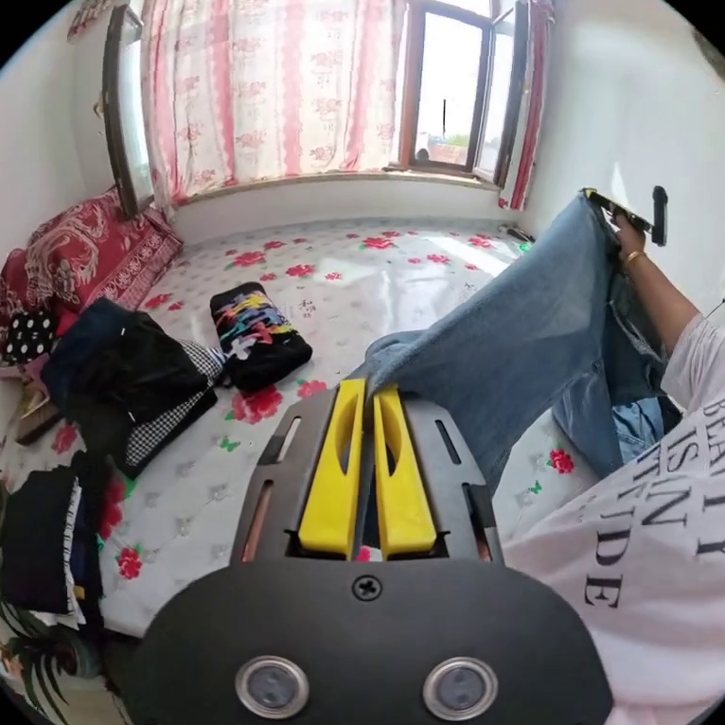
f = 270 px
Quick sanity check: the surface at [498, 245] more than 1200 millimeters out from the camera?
yes
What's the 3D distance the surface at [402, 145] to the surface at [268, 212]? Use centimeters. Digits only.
119.0
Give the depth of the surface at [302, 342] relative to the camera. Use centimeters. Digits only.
85.6
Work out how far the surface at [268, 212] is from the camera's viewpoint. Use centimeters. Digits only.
172.3
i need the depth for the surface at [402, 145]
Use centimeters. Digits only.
173.0
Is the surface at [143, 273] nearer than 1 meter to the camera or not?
no
